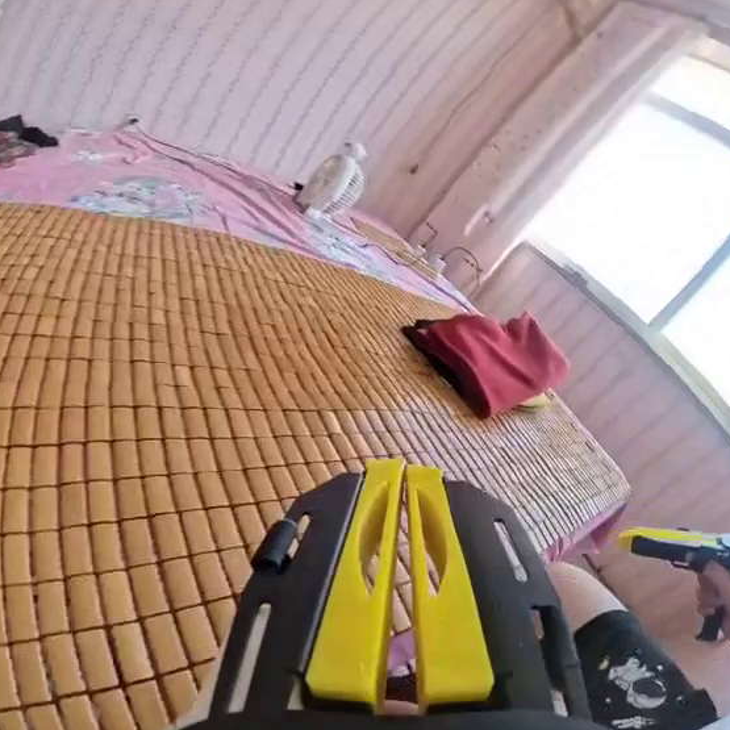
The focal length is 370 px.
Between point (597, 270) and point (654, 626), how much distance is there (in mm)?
1997

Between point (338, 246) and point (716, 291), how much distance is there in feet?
6.086

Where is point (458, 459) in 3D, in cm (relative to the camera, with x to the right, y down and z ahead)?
(15.4, 15.3, 58.0)

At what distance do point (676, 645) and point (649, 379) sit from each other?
4.310ft

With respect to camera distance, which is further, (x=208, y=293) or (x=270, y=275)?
(x=270, y=275)

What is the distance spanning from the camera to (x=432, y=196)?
8.055ft

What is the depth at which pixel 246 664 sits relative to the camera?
0.175ft

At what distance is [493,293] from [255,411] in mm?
2030

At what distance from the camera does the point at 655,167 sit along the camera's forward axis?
1651 millimetres

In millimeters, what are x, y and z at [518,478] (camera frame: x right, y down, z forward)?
(292, 207, 636)

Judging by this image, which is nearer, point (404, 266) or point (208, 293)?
point (208, 293)

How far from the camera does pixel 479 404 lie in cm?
76.8

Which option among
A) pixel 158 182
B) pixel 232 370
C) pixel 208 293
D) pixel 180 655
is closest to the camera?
pixel 180 655

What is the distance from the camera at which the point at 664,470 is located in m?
1.311

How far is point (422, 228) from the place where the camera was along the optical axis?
2.542 m

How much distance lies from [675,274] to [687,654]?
6.222ft

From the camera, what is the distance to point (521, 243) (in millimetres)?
2098

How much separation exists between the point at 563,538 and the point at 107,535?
69.5 centimetres

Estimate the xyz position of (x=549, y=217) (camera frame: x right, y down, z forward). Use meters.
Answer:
(1.101, -0.982, 2.096)

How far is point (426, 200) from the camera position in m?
2.465

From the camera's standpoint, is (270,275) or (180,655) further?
(270,275)

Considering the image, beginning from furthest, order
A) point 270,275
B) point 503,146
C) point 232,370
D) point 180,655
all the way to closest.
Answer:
point 503,146 → point 270,275 → point 232,370 → point 180,655

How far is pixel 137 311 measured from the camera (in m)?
0.493
